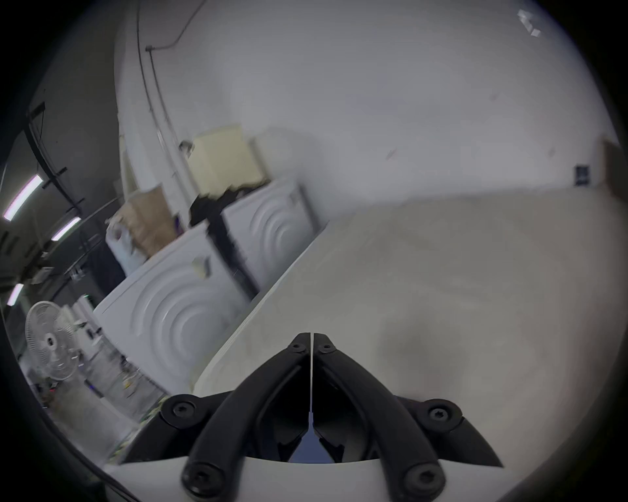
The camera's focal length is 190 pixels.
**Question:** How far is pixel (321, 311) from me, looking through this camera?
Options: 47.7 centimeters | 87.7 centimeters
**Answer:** 47.7 centimeters

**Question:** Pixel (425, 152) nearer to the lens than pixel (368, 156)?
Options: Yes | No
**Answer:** Yes

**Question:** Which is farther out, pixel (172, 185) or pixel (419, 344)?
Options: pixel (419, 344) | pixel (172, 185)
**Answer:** pixel (172, 185)

